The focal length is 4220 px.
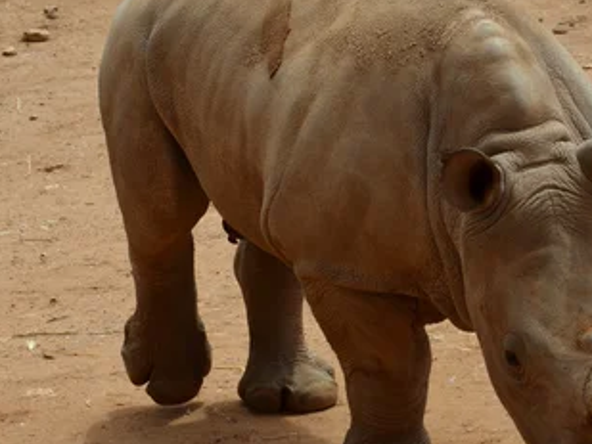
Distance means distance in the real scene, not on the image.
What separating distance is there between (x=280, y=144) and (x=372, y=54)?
50 centimetres

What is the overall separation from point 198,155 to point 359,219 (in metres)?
1.95

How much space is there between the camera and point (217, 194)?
45.1ft

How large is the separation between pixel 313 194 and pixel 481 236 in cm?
115

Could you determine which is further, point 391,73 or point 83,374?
point 83,374

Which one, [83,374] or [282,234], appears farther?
[83,374]

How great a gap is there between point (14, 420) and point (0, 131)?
839 centimetres

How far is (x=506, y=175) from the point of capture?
11146 mm

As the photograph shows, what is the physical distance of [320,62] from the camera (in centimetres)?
1257

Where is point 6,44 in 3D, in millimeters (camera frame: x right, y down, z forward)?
(-1917, -1174, 27962)

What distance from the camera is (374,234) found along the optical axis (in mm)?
12072

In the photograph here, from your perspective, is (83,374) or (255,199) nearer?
(255,199)

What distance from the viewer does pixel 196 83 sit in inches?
542

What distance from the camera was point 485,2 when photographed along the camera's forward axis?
12.1 meters

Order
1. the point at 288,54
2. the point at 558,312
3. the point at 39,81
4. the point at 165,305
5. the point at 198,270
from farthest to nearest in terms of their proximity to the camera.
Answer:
the point at 39,81 > the point at 198,270 > the point at 165,305 > the point at 288,54 > the point at 558,312

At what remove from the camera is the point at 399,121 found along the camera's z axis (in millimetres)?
11958

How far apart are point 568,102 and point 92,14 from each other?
17338 millimetres

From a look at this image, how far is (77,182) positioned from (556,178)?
35.5 feet

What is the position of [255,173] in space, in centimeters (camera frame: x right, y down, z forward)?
(-13, -15, 1315)

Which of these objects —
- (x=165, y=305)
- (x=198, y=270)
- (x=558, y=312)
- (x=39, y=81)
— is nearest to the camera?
(x=558, y=312)

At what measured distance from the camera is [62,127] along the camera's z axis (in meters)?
23.8

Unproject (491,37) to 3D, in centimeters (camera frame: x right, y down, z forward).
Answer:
(54, -52, 1177)

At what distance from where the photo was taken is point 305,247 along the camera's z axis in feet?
40.9
